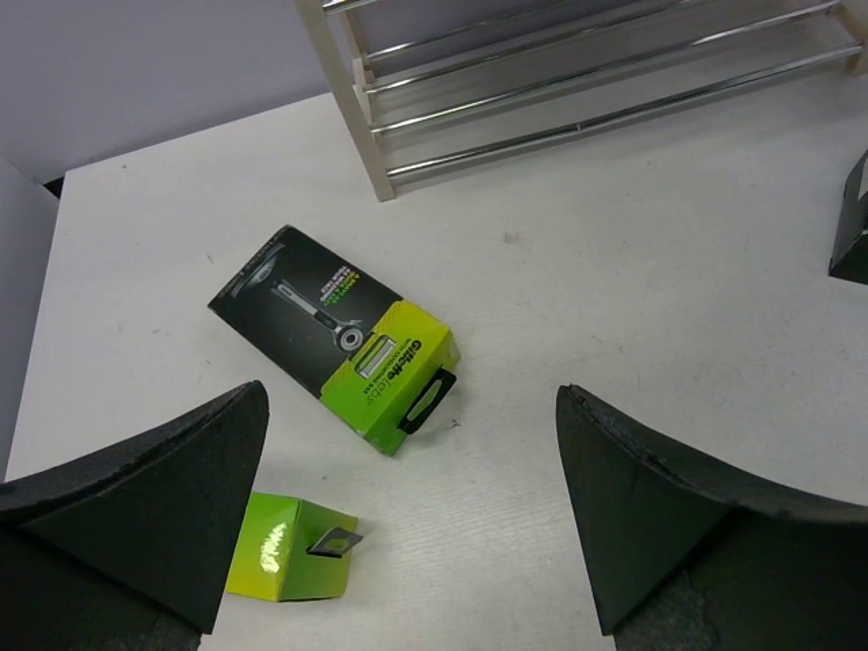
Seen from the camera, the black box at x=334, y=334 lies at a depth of 15.5 in.
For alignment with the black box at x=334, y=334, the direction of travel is left.
